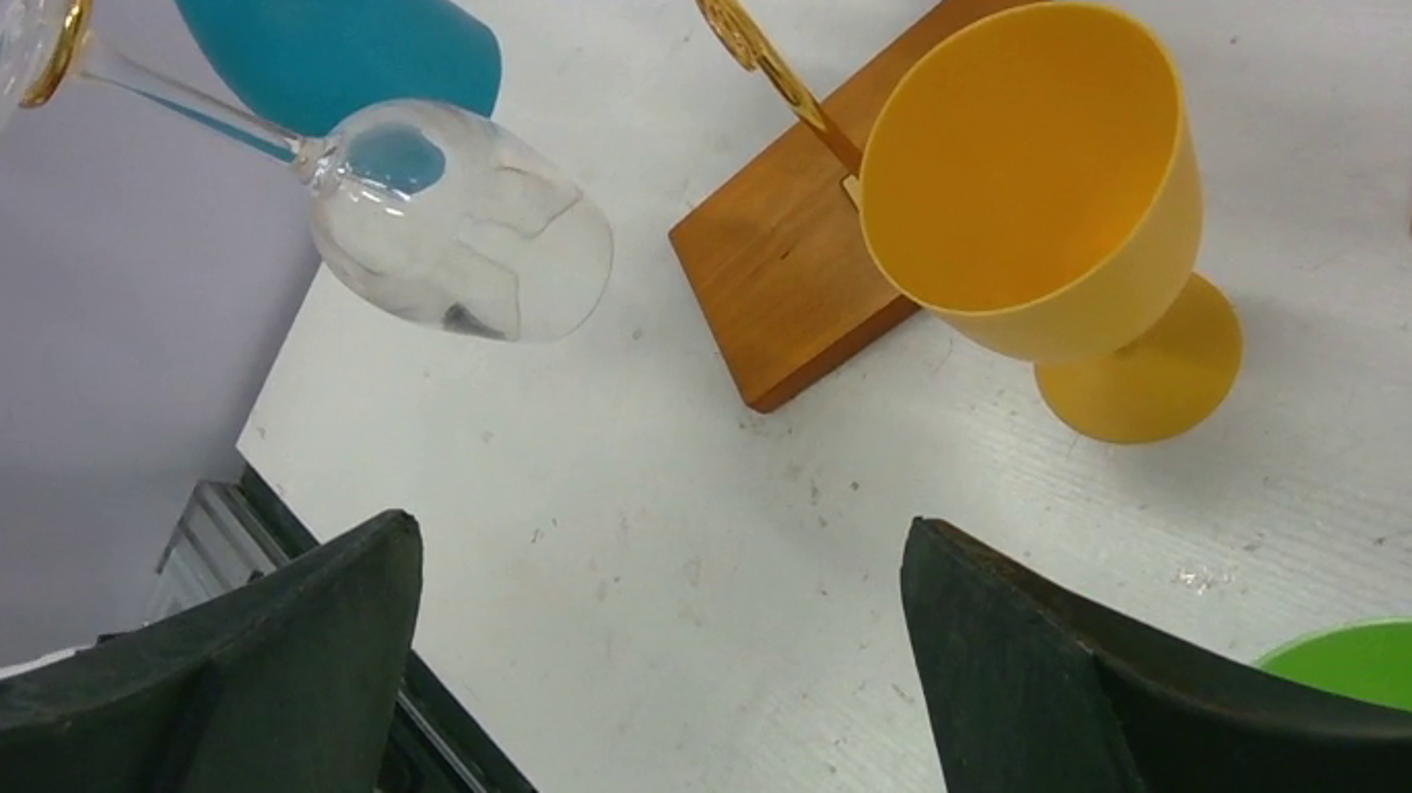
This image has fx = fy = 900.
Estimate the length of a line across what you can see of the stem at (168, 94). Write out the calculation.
Real span ≈ 6.3 cm
Endpoints: (81, 51), (295, 157)
Span in the image = √((295 − 81)² + (157 − 51)²) = 239 px
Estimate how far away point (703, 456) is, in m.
0.464
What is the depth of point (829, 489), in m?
0.417
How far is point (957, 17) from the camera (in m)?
0.415
